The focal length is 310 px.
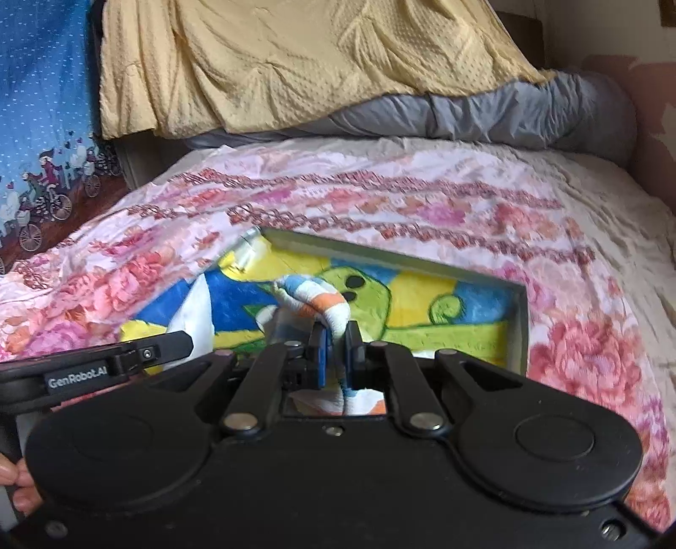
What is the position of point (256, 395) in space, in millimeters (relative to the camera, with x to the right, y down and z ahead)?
(-20, 28, 70)

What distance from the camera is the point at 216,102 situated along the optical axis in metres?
0.865

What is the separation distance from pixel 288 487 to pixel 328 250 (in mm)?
353

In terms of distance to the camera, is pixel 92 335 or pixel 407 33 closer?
pixel 92 335

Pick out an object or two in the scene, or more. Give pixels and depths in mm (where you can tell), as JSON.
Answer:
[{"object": "painted tray", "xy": [522, 321], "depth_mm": 269}, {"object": "striped sock", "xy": [315, 302], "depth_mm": 140}, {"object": "floral sheet", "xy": [423, 190]}, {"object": "yellow blanket", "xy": [296, 63], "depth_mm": 865}, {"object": "blue curtain", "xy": [42, 106]}, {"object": "grey quilt", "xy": [528, 114], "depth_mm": 722}]

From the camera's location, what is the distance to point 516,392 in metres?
0.065

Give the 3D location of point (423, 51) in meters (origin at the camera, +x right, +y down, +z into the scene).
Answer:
(0.257, -0.715, 0.774)

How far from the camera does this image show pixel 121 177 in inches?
44.00

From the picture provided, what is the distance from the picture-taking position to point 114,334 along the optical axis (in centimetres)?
31.4

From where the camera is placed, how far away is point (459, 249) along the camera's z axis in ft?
1.442

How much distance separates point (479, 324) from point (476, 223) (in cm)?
27.3

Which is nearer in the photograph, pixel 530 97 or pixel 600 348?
pixel 600 348

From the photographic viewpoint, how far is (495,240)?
18.07 inches

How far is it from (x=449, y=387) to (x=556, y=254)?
0.457 metres

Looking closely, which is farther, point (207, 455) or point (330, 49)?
point (330, 49)

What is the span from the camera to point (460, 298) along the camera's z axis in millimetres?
317

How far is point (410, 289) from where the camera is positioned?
33.6cm
